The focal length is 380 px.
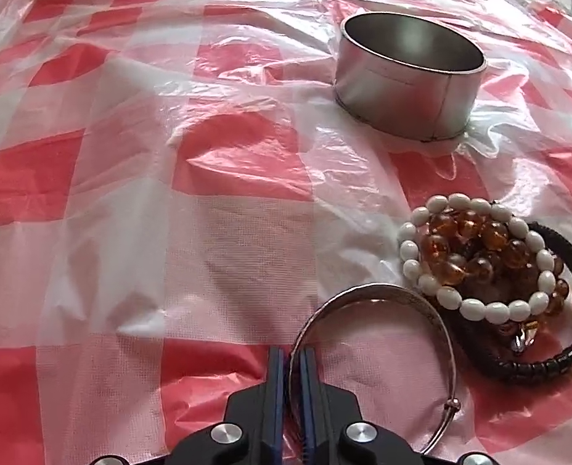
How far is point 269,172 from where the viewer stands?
0.530ft

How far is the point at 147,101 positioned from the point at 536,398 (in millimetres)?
212

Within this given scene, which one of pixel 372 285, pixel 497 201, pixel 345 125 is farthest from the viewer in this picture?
pixel 345 125

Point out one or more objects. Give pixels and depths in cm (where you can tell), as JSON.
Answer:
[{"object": "white bead bracelet", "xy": [465, 293]}, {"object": "thin silver bangle", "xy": [410, 303]}, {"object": "black segmented bangle", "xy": [542, 367]}, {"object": "amber bead bracelet", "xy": [484, 246]}, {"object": "red-and-white checked plastic sheet", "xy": [53, 182], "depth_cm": 14.6}]

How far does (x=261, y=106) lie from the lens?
194mm

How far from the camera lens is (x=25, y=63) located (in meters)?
0.244

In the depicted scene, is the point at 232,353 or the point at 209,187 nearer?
the point at 232,353

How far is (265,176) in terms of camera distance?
0.522 feet

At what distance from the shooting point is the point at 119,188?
140 mm

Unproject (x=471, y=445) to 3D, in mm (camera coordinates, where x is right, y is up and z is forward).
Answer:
(65, -72, 105)

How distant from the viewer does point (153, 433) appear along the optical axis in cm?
9.6

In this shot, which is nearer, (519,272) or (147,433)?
(147,433)

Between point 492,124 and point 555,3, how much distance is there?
72.8cm

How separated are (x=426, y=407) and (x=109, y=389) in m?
0.104

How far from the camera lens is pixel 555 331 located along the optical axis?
0.132 meters

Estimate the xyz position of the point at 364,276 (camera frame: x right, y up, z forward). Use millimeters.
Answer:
(29, -16, 140)

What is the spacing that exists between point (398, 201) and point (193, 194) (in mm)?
91

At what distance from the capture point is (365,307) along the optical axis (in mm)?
132
